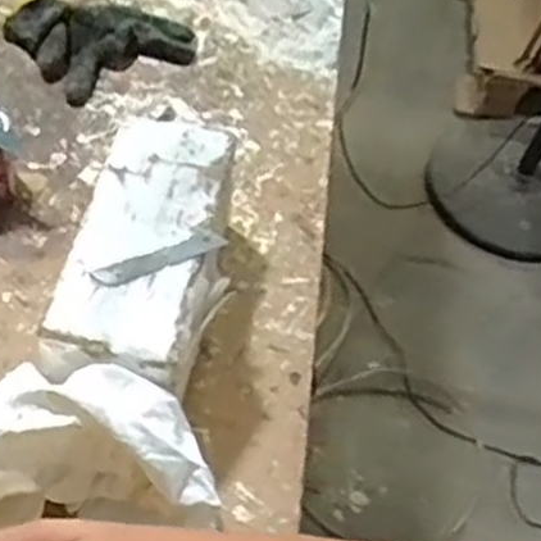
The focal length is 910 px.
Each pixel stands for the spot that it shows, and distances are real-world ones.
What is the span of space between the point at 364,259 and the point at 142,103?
3.441 ft

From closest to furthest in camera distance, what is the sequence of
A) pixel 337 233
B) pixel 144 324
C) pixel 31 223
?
pixel 144 324
pixel 31 223
pixel 337 233

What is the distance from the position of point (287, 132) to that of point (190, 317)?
33.2 centimetres

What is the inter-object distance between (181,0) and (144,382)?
1.900 ft

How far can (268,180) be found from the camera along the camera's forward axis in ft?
2.875

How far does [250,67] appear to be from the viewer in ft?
3.192

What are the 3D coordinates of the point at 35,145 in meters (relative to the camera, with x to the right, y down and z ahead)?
(-0.225, -0.120, 0.874)

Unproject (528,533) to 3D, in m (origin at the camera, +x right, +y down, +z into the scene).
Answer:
(0.443, 0.456, 1.610)

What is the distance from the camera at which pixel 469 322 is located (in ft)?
6.450

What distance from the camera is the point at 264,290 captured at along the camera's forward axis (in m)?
0.792

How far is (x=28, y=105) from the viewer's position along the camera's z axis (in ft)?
2.993

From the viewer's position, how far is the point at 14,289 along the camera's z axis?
0.763 m

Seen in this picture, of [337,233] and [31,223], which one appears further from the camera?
[337,233]

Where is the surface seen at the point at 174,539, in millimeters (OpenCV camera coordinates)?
(-42, 120, 396)

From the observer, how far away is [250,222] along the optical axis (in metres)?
0.840

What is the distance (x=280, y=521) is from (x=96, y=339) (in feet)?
0.630

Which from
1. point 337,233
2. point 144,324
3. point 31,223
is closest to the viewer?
point 144,324

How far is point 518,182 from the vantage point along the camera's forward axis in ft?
7.277

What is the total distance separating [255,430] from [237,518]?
0.074 m

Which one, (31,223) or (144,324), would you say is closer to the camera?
(144,324)

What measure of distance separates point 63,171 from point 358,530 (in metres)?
0.932

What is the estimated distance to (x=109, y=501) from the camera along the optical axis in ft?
2.067
